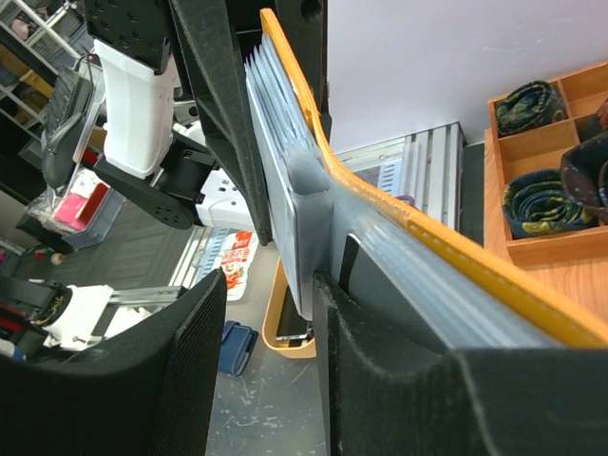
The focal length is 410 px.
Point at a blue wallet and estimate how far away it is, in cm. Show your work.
Pixel: (238, 339)
Endpoints: (230, 373), (242, 325)
Size in the image = sqrt((242 - 230)^2 + (373 - 325)^2) = 49 px
True size: about 7.3 cm
Depth = focal length * true size / size in the image = 410 * 7.3 / 49 = 61.1 cm
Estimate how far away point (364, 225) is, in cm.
9.9
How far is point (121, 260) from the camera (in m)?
2.96
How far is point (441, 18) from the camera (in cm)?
54.6
